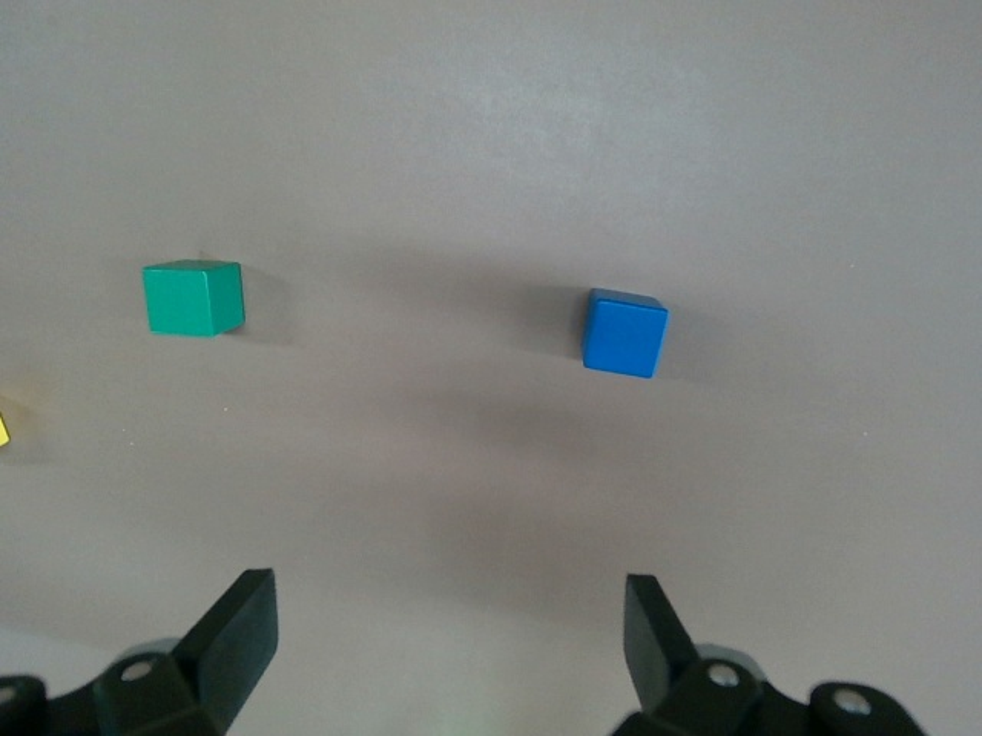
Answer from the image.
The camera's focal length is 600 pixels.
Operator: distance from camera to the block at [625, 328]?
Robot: About 40.1 cm.
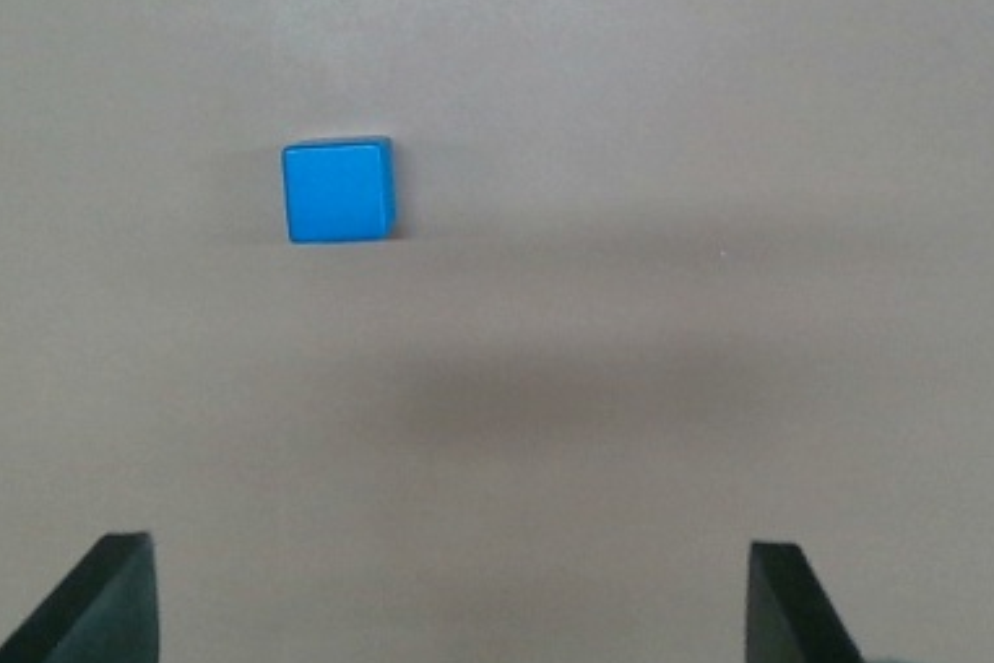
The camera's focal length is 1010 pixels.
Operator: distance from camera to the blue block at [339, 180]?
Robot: About 50.8 cm.
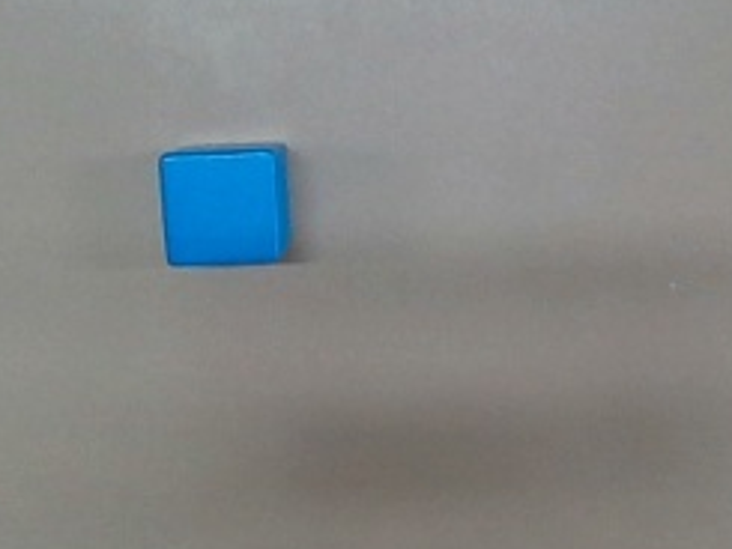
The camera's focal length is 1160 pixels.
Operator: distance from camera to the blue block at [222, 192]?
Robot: About 49.7 cm.
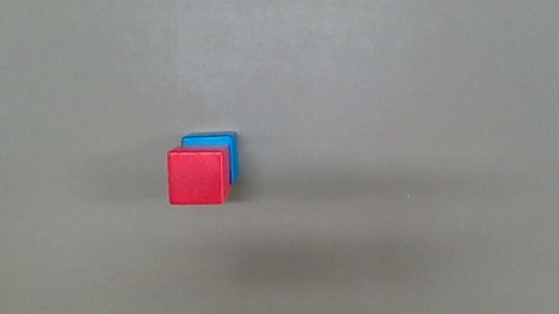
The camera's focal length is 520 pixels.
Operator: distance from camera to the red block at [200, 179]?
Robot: About 46.0 cm.
